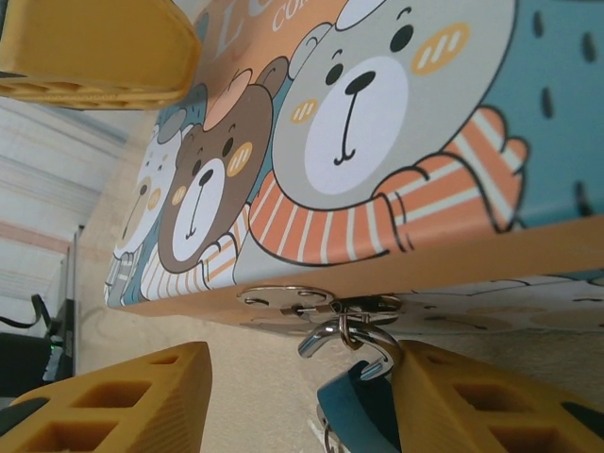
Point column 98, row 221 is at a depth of 54.8 cm.
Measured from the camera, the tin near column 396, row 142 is 4.6 cm away.
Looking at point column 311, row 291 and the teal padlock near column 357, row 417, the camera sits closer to point column 311, row 291.
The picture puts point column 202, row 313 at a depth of 10.4 cm.
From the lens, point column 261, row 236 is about 6.4 cm away.
